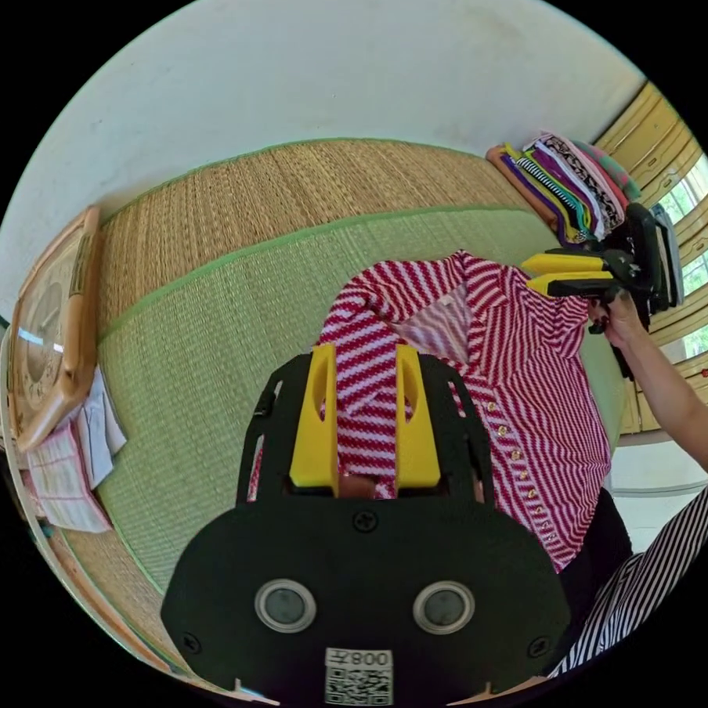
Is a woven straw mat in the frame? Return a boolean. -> true
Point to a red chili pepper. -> not visible
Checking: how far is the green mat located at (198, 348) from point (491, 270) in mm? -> about 413 mm
